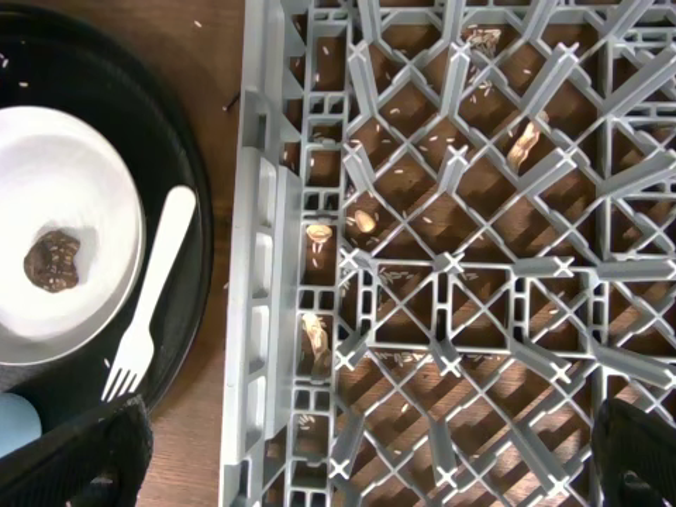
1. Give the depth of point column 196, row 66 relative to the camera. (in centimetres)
Approx. 35.2 cm
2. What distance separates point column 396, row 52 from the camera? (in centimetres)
Approx. 30.5 cm
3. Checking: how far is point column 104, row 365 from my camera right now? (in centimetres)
Approx. 34.3 cm
